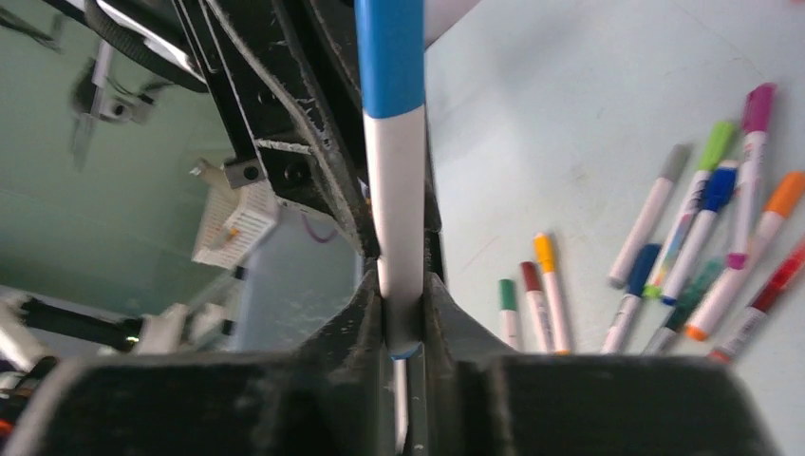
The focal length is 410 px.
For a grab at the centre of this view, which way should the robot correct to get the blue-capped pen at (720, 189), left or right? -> Right.
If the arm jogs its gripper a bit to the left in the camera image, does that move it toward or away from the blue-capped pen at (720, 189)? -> Away from.
